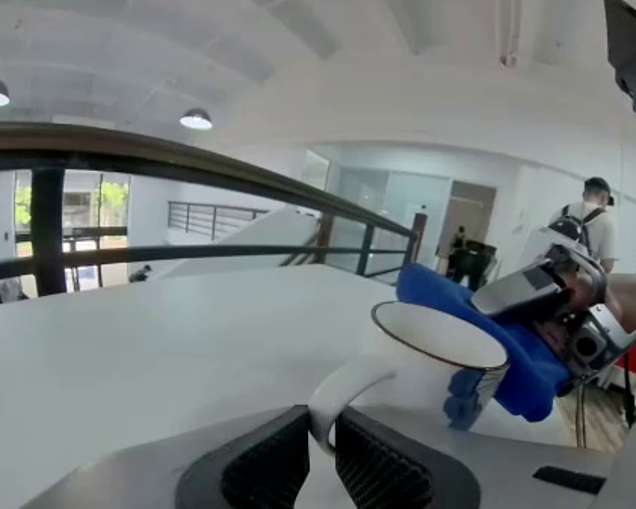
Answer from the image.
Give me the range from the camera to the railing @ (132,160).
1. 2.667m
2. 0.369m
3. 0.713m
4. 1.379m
2
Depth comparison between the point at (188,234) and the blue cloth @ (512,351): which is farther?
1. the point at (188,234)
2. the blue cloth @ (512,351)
1
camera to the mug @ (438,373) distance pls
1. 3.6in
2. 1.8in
1
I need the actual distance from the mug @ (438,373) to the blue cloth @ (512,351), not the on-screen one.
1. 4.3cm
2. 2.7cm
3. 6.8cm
3
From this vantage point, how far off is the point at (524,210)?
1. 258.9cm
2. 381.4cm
1
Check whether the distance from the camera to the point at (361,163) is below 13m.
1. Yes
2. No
1
